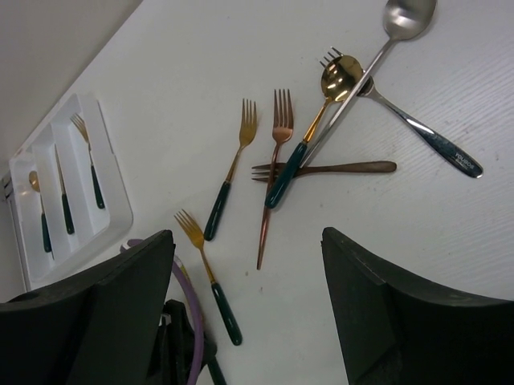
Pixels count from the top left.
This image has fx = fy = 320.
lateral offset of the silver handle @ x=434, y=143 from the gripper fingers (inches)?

Right by 7 inches

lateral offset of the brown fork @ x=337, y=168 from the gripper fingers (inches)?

Right by 4 inches

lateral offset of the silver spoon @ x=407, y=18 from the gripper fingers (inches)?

Right by 6 inches

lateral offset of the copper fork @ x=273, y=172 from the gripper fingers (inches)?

Right by 1 inch

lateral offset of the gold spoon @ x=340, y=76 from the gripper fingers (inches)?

Right by 4 inches

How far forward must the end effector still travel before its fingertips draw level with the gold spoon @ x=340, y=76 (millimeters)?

219 millimeters

